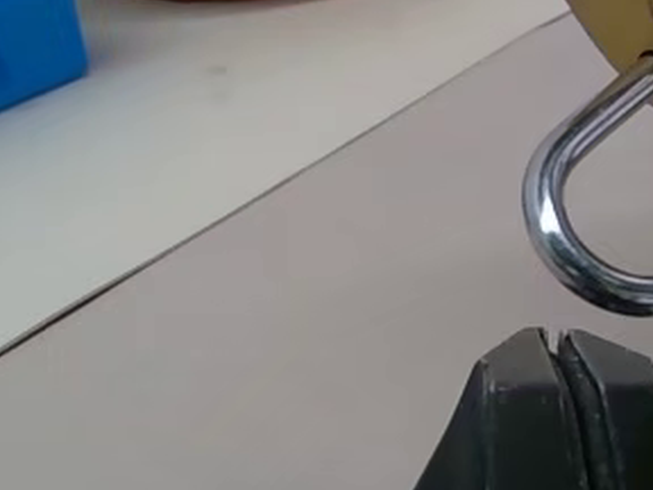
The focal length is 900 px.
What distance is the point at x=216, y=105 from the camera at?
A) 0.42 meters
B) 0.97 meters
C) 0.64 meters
A
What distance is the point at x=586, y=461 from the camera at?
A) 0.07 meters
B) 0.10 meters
A
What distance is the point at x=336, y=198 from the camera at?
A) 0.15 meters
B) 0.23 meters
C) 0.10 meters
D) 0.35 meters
D
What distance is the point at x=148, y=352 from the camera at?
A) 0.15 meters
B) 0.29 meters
B
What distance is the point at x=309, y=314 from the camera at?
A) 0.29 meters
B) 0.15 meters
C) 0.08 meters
A
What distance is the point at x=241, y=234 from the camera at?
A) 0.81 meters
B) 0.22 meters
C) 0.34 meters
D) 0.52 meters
C
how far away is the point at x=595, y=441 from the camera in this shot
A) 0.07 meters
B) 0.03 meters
A
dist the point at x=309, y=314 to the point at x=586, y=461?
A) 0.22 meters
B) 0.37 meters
A
